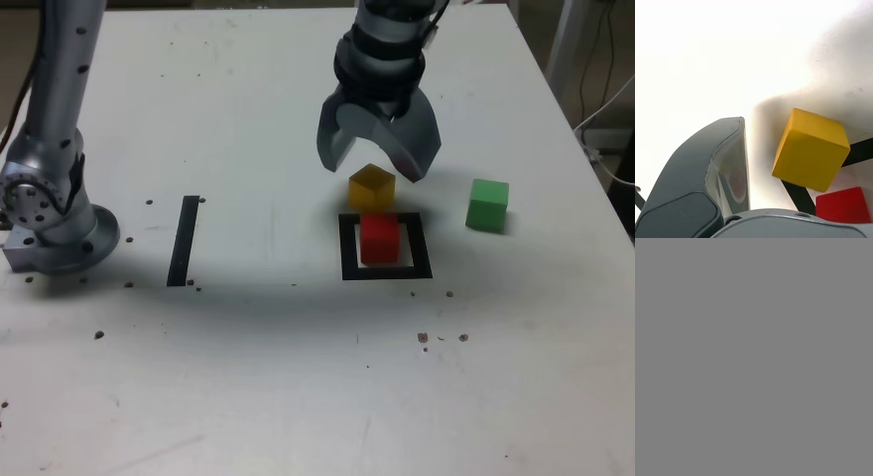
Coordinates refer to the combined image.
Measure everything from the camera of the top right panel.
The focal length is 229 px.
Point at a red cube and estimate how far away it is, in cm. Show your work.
Position in the image: (843, 205)
Edge pixels: (816, 211), (866, 204)
Size in pixels = √((866 - 816)² + (211 - 204)²) = 50 px
Physical size ≈ 4.0 cm
Distance from the camera = focal length × physical size / size in pixels = 229 × 4.0 / 50 = 18.3 cm
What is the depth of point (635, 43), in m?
0.19
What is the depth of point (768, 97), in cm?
18.0
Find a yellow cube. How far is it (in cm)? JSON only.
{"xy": [811, 148], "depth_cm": 14.8}
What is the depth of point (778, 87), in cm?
17.4
